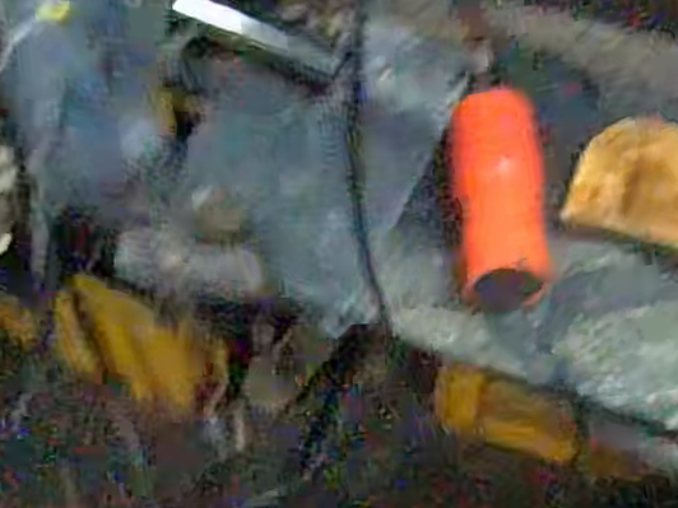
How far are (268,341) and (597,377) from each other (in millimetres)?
208

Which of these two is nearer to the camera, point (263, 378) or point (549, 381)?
point (549, 381)

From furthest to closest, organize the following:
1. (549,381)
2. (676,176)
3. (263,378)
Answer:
(263,378), (676,176), (549,381)

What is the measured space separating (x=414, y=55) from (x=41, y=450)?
339 mm

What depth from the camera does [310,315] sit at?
569 millimetres

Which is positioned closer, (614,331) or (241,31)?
(614,331)

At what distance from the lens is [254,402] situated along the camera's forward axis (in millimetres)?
557

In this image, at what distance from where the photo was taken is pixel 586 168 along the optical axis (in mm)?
505

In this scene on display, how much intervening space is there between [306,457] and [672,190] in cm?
26.6

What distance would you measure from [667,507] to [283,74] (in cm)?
34.1

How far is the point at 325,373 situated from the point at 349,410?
2.8cm

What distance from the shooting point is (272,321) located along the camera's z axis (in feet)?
1.854

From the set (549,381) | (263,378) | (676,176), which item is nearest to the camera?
(549,381)

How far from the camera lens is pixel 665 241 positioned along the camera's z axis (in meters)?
0.477

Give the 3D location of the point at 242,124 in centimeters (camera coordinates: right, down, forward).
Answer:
(-6.1, -8.2, 57.0)

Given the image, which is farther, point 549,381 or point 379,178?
point 379,178

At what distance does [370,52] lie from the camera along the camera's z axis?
0.592 metres

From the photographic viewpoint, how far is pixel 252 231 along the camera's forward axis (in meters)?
0.562

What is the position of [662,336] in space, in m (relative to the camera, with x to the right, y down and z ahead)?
(0.164, 0.042, 0.458)

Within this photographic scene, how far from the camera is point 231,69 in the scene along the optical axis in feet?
1.893

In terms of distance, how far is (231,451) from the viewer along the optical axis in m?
0.551

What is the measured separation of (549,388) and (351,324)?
16.0 centimetres

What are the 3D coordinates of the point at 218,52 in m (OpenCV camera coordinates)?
(-0.077, -0.129, 0.578)
